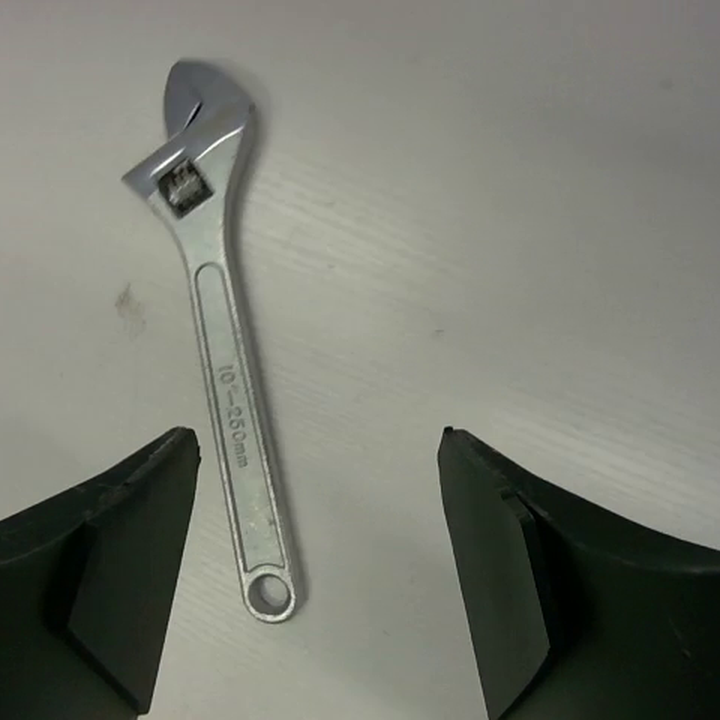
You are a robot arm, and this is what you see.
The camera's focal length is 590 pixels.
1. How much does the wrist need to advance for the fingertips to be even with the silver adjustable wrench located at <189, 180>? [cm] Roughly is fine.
14
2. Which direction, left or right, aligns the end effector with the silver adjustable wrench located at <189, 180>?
left
